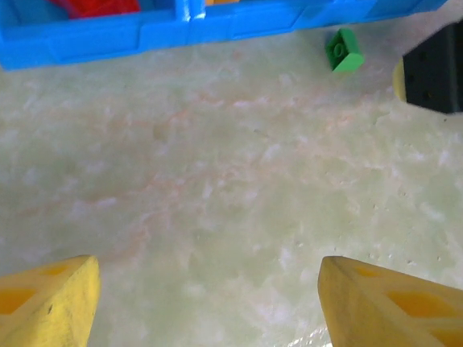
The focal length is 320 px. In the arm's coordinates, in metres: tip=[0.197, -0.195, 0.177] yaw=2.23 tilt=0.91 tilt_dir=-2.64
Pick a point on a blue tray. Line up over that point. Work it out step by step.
Blue tray: at (291, 1)
Where the gripper would land: (167, 270)
Error right in the image ≈ 0.091 m
Error up in the image ≈ 0.223 m
Image right, in the arm's axes = (cos(yaw), sin(yaw)) = (cos(2.23), sin(2.23)) = (-0.612, 0.790)
Image up, in the arm's axes = (-sin(yaw), cos(yaw)) = (-0.790, -0.612)
Move = error right × image right + error up × image up = 0.091 × (-0.612, 0.790) + 0.223 × (-0.790, -0.612) = (-0.232, -0.065) m
New position = tip + move = (0.197, -0.195) + (-0.232, -0.065) = (-0.035, -0.260) m
Length of the move = √((-0.232)² + (-0.065)²) = 0.241 m
Already lined up (within 0.02 m)? 0.241 ≥ 0.02, so no
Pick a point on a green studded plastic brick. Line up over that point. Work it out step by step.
Green studded plastic brick: at (345, 57)
Where the gripper would land: (167, 270)
Error right in the image ≈ 0.165 m
Error up in the image ≈ 0.205 m
Image right, in the arm's axes = (cos(yaw), sin(yaw)) = (cos(2.23), sin(2.23)) = (-0.612, 0.790)
Image up, in the arm's axes = (-sin(yaw), cos(yaw)) = (-0.790, -0.612)
Move = error right × image right + error up × image up = 0.165 × (-0.612, 0.790) + 0.205 × (-0.790, -0.612) = (-0.263, 0.005) m
New position = tip + move = (0.197, -0.195) + (-0.263, 0.005) = (-0.066, -0.190) m
Length of the move = √((-0.263)² + 0.005²) = 0.263 m
Already lined up (within 0.02 m)? 0.263 ≥ 0.02, so no
